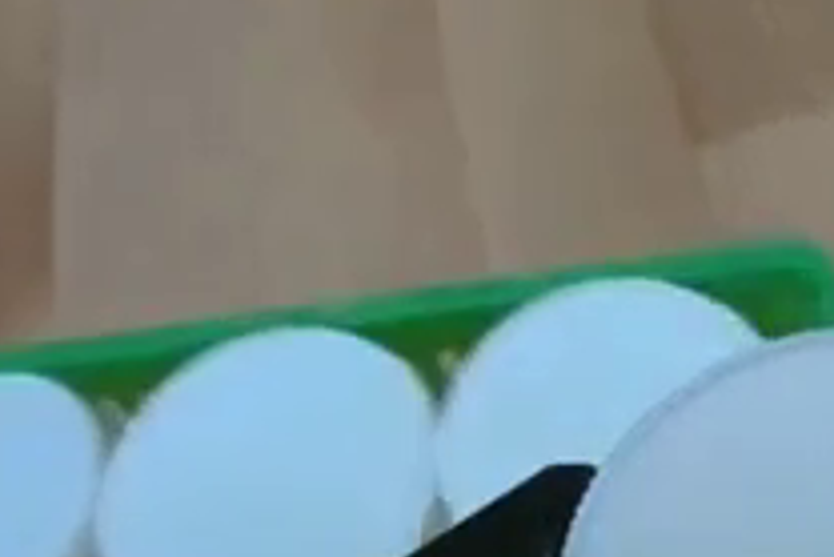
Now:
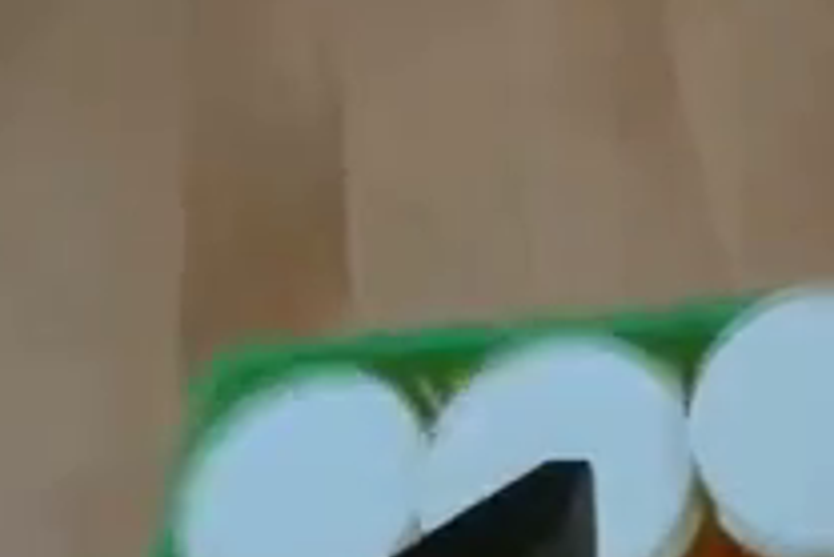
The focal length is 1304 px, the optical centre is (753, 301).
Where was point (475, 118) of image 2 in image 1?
[209, 89]
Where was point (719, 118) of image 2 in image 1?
[485, 92]
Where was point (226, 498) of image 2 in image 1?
out of view
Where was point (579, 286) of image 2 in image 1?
[316, 282]
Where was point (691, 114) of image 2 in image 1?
[454, 87]
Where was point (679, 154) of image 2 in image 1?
[438, 132]
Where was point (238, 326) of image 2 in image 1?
out of view
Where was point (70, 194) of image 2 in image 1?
out of view
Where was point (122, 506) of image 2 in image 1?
out of view
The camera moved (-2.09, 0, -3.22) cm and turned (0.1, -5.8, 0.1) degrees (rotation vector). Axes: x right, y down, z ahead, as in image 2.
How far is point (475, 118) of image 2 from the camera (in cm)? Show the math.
Match in image 1: (209, 89)
Lens distortion: small
With the camera's turn undone = (209, 89) rotated by (-0.1, 5.8, -0.1) degrees = (358, 100)
Disparity in x = 358 - 475 = -117 px
Pixels from centre = 358 - 753 = -395 px
Depth = (focal length · move right - pixels from centre · move ahead) / disparity = (1304 · (-2.09) - (-395) · (-3.22)) / (-117) = (-2725.36 - 1271.9) / (-117) = -3997.26 / (-117) = 34.2 cm
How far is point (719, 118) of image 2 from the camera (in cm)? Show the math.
Match in image 1: (485, 92)
Lens distortion: small
With the camera's turn undone = (485, 92) rotated by (-0.1, 5.8, -0.1) degrees = (620, 98)
Disparity in x = 620 - 719 = -99 px
Pixels from centre = 620 - 753 = -133 px
Depth = (focal length · move right - pixels from centre · move ahead) / disparity = (1304 · (-2.09) - (-133) · (-3.22)) / (-99) = (-2725.36 - 428.26) / (-99) = -3153.62 / (-99) = 31.9 cm
